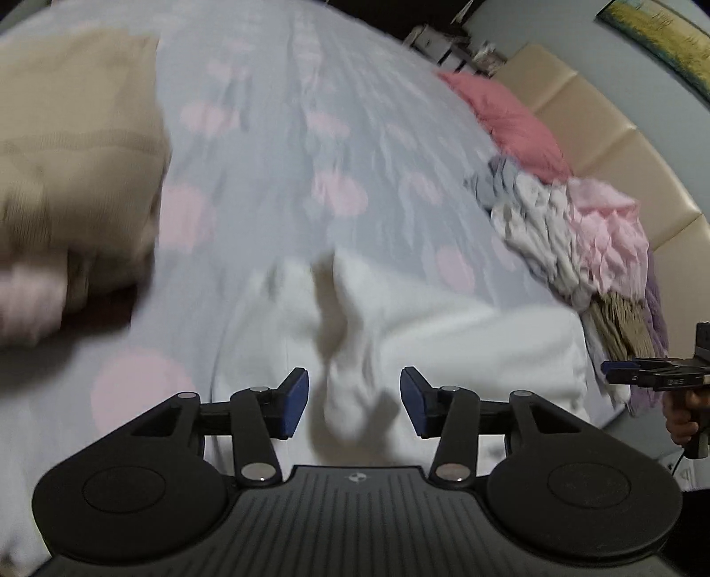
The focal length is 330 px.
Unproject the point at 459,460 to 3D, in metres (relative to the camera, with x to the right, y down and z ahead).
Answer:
(0.023, 0.036, 0.064)

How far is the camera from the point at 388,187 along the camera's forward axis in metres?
0.408

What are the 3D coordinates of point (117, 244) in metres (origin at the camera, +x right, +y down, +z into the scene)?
(-0.122, -0.027, 0.134)

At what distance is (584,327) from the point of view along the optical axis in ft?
1.870

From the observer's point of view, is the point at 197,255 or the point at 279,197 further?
the point at 279,197

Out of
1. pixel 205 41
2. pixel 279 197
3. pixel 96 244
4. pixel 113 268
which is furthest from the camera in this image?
pixel 205 41

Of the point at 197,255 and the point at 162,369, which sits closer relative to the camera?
the point at 162,369

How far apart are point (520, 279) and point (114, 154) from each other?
1.787 ft

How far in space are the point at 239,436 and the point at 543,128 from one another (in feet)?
4.640

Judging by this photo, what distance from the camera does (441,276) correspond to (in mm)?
369

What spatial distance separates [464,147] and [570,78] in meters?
1.111

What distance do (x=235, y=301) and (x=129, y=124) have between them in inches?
5.50

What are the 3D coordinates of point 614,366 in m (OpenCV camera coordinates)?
(0.306, 0.081, 0.298)

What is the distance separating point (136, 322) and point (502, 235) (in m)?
0.549

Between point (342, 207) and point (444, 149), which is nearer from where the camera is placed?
point (342, 207)

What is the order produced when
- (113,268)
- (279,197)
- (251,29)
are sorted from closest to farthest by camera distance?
(113,268)
(279,197)
(251,29)

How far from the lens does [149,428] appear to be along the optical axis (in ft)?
0.241

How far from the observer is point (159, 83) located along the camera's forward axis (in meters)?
0.285

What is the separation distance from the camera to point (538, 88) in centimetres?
124.0

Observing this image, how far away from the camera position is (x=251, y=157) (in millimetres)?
303

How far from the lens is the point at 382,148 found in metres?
0.459

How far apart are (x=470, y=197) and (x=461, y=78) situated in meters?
1.046

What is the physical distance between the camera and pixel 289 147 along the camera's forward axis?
343 mm
